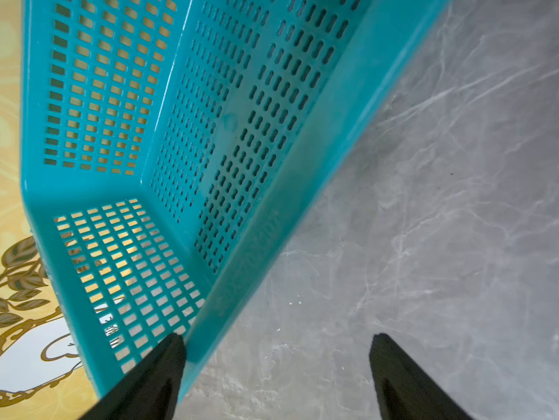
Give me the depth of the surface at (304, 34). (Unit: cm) 15 cm
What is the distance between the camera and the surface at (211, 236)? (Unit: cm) 22 cm
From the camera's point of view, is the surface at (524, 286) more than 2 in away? Yes
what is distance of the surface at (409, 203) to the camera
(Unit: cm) 14 cm
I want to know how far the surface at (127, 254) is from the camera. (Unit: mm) 213 mm
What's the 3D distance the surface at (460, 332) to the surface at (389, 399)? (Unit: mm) 85 mm
